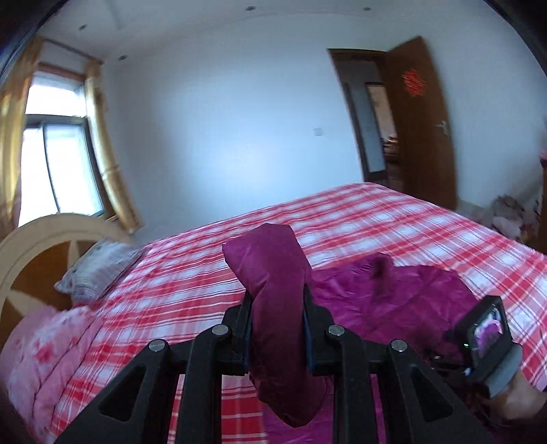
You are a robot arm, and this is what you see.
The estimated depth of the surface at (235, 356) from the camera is 2.6in.
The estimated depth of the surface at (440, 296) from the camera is 12.1in.
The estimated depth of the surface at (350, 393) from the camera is 1.8in.
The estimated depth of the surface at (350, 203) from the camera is 41.7in.
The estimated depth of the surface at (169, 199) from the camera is 77.8in.
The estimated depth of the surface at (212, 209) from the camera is 81.4in.
